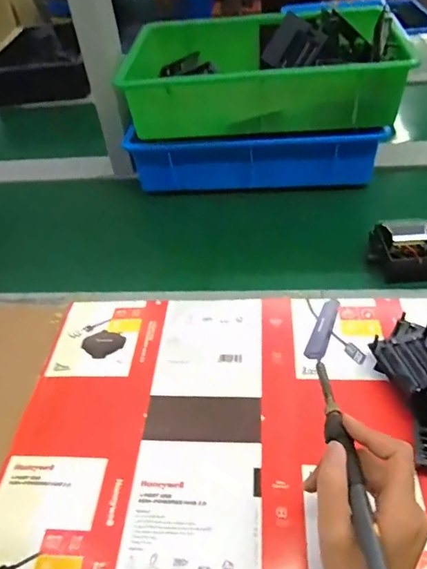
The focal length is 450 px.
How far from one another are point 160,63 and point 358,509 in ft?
2.555

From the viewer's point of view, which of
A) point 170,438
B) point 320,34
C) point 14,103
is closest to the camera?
point 170,438

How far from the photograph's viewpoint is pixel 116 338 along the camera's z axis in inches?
21.40

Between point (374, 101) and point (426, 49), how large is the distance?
0.715 m

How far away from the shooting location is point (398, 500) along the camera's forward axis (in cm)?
29.5

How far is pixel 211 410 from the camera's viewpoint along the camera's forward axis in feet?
1.527

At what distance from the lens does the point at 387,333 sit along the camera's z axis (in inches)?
20.13

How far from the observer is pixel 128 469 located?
0.426m

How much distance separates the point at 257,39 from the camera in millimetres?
787

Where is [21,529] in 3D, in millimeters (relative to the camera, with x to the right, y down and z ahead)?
(-171, 219, 400)

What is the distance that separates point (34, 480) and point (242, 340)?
0.256 m

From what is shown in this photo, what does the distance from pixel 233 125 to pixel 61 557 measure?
575 mm

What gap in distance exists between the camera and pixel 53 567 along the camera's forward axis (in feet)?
1.218

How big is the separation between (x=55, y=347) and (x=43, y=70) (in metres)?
0.882

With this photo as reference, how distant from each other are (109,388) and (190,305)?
0.146 m

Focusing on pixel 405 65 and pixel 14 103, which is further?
pixel 14 103

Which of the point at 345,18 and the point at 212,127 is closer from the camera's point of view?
the point at 212,127

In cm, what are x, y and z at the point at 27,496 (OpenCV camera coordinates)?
(-17.4, 19.9, 41.9)

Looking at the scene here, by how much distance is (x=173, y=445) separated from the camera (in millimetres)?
444

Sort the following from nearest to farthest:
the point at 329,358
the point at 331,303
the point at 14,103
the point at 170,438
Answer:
the point at 170,438, the point at 329,358, the point at 331,303, the point at 14,103

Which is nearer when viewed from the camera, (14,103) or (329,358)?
(329,358)

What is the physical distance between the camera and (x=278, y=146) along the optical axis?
2.285 ft

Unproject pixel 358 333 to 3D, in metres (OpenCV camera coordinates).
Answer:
(0.166, 0.056, 0.516)
